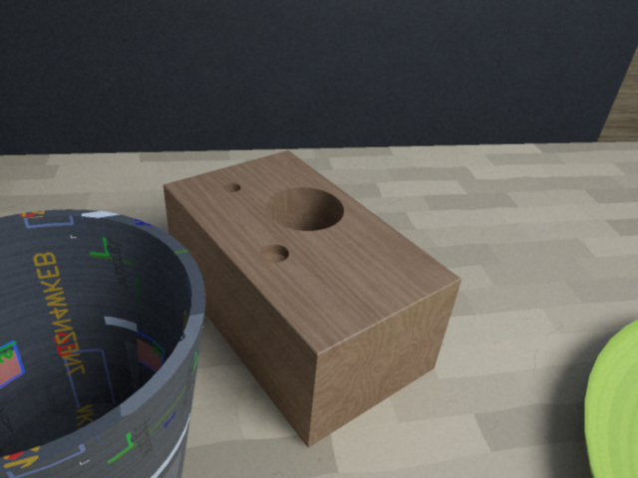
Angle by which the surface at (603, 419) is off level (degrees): 26 deg
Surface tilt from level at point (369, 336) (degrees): 90 deg
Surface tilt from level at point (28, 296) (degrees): 81 deg
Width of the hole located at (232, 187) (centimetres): 0.9 cm
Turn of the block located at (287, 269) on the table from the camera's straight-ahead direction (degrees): 40 deg
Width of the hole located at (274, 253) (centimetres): 1.3 cm
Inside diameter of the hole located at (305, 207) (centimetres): 3.8 cm
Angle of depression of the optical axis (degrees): 37 deg
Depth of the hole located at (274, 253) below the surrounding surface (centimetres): 0.5 cm
